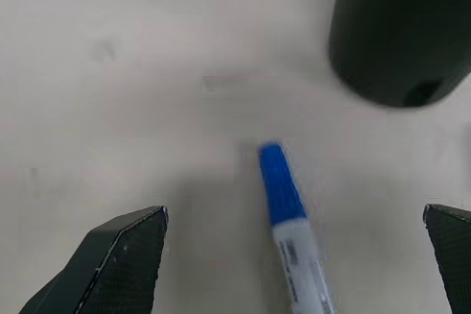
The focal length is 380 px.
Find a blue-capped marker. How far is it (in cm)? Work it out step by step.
Pixel: (301, 280)
Endpoints: (287, 286), (324, 275)
Span in the image = sqrt((324 - 287)**2 + (286 - 275)**2) = 39 px
Actual span ~ 1.3 cm
Depth = focal length * actual span / span in the image = 380 * 1.3 / 39 = 12.7 cm
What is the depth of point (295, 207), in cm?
13.5
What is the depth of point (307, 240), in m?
0.13
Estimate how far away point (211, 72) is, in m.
0.17
